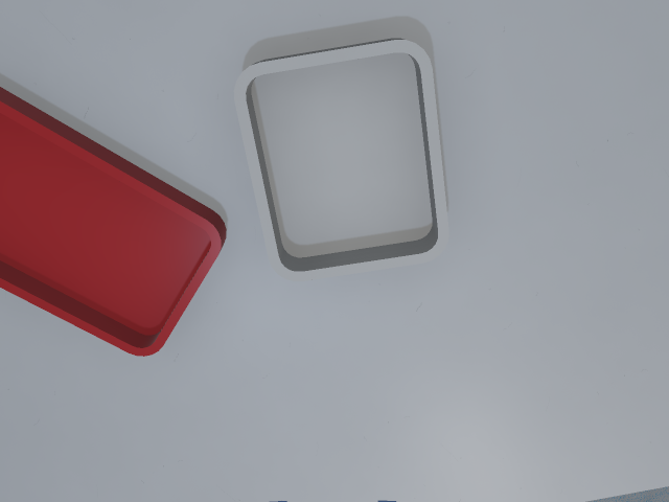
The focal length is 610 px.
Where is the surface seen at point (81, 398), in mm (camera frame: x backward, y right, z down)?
(-426, -175, 102)

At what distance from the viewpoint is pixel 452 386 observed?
1.388 ft

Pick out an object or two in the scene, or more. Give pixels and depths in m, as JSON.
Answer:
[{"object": "tray", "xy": [56, 218], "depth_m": 0.377}]

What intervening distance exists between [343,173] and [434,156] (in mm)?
57

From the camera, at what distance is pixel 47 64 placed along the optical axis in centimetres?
34.8

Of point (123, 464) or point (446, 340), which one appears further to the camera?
point (123, 464)

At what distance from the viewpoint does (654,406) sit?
42.9cm

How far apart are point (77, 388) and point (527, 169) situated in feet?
1.082

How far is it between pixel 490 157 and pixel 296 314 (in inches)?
6.22

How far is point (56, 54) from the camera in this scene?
34.7 cm

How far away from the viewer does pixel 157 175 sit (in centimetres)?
37.1

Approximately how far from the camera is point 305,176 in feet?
1.207

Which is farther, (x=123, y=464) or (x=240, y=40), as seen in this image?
(x=123, y=464)

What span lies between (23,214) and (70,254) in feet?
0.117

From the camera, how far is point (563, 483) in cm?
45.3

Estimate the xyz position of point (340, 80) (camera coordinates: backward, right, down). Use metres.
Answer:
(-0.348, 0.003, -0.097)

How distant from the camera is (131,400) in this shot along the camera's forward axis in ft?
1.400

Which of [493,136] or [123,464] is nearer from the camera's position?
[493,136]
